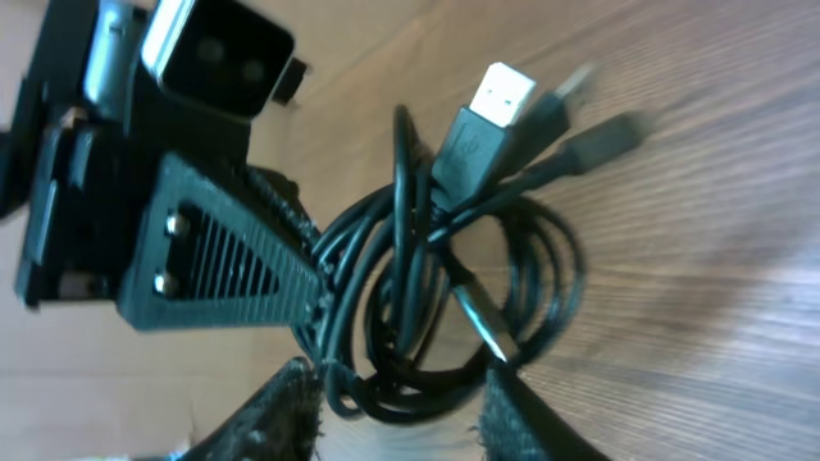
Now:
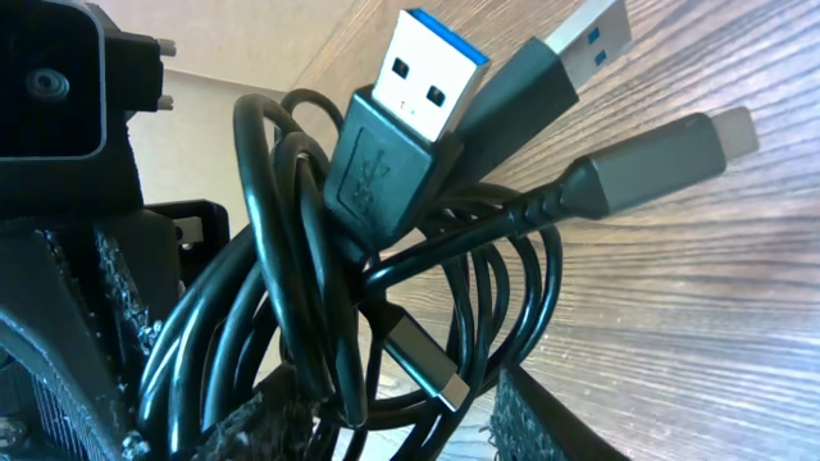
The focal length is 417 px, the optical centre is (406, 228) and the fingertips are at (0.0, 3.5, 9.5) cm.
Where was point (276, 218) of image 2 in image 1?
[409, 177]
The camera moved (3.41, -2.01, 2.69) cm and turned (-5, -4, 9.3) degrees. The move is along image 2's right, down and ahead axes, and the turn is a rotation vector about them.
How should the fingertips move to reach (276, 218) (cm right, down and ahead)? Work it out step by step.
In image 1: (409, 177)
Lens distortion: small
Corrected for the turn = (409, 177) rotated by (5, 4, -9.3) degrees = (427, 137)
Parallax in x = 427 − 276 = 151 px
Pixels from centre = 427 − 406 = 21 px
Depth = (focal length × move right − pixels from centre × move ahead) ÷ parallax = (417 × 3.41 − 21 × 2.69) ÷ 151 = (1421.97 − 56.49) ÷ 151 = 1365.48 ÷ 151 = 9.0 cm
Right of the camera = (x − centre x) × depth ÷ focal length = (276 − 406) × 9.0 ÷ 417 = -2.8 cm
Down from the camera = (y − centre y) × depth ÷ focal length = (218 − 228) × 9.0 ÷ 417 = -0.2 cm
From the fingertips = (right, down, depth) − fingertips = (-2.8, -0.2, 9.0) − (0.0, 3.5, 9.5) = (-2.8, -3.7, -0.5) cm
Between the fingers? no
